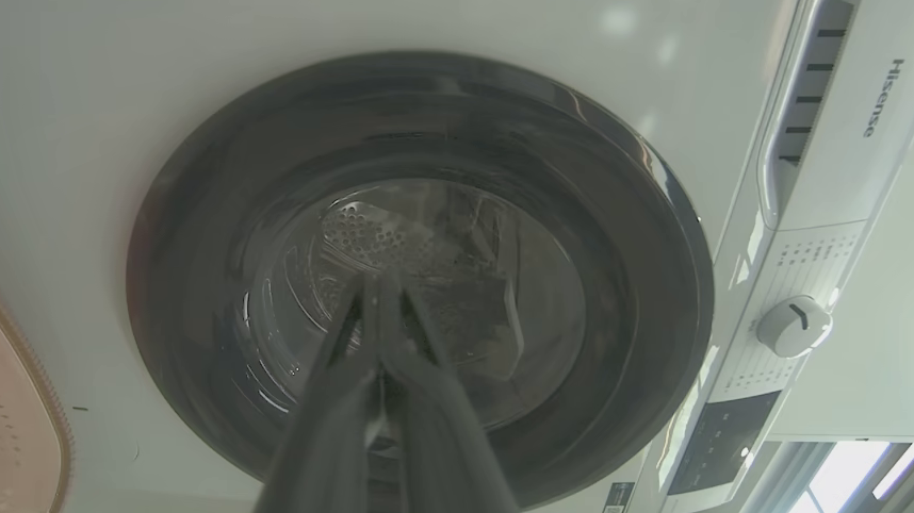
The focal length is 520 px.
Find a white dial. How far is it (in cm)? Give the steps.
Location: (790, 326)
Edges: (771, 349), (817, 303)
Size in the image = √((817 - 771)² + (349 - 303)²) = 65 px
Actual size ≈ 5.5 cm
Depth = focal length · actual size / size in the image = 520 · 5.5 / 65 = 44.0 cm
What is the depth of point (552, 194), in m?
0.37
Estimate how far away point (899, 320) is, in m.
0.48
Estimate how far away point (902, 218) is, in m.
0.42
